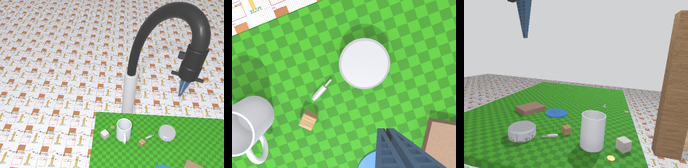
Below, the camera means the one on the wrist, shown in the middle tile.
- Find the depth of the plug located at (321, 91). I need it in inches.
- 17.8in.
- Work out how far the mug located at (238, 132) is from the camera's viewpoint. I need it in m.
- 0.451m.
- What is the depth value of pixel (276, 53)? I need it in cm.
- 45.1cm.
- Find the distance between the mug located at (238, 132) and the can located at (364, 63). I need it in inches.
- 10.0in.
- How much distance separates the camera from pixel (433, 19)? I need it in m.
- 0.433m.
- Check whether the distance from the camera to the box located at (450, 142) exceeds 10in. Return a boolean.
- True
